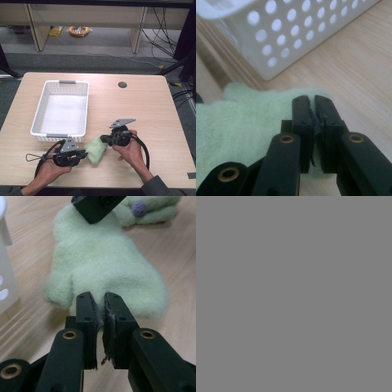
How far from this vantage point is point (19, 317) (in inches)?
5.26

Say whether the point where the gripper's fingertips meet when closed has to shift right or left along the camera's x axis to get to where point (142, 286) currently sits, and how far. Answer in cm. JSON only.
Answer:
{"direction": "right", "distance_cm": 2.5}

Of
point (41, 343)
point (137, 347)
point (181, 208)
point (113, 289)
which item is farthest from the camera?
point (181, 208)

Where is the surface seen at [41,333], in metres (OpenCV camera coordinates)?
(-0.042, 0.030, 0.130)

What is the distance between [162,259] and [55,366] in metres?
0.171

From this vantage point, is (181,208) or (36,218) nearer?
(36,218)

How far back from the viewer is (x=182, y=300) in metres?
0.166

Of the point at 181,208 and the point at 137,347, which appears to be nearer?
the point at 137,347

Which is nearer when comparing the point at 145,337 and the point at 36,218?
the point at 145,337

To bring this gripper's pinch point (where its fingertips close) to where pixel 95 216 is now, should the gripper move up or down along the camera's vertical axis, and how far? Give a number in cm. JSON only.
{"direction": "up", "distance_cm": 6.4}

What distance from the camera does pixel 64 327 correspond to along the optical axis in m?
0.135

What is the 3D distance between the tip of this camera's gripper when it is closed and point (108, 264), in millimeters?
32

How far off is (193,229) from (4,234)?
224 millimetres

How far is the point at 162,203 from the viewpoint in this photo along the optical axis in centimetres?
21.3

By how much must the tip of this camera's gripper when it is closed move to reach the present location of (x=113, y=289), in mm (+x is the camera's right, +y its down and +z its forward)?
(9, -10, -14)

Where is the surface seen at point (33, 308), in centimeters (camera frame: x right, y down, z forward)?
(-5.2, 1.2, 14.0)

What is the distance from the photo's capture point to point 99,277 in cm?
10.2

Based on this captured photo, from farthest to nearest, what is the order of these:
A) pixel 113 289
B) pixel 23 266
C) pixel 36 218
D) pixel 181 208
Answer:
pixel 181 208, pixel 36 218, pixel 23 266, pixel 113 289

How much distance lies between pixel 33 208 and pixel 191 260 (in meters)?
0.192

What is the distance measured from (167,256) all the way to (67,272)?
0.124 meters

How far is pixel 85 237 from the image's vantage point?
0.129m

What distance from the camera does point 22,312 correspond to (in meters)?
0.136

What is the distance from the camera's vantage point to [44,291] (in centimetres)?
11.5

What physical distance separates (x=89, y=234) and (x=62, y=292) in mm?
52

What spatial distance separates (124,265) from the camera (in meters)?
0.120

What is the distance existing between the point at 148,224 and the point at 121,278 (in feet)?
0.500

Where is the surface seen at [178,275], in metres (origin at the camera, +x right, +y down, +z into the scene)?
(0.079, -0.018, 0.182)
